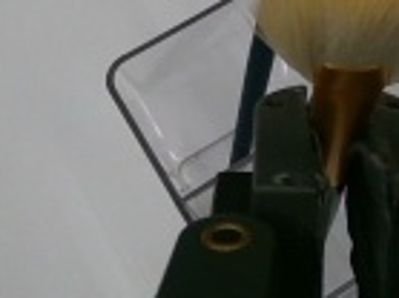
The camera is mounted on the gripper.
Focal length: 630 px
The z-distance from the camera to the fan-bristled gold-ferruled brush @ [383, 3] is 9.1 cm.
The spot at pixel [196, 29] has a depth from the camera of 18.2 cm.
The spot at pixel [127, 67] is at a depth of 18.0 cm.
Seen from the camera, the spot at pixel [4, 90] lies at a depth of 29.6 cm.
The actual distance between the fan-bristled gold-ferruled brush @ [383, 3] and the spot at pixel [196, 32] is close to 9.9 cm.
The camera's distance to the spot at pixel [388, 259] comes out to 7.8 cm.
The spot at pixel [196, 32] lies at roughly 18.5 cm from the camera.
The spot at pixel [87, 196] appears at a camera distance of 27.5 cm.
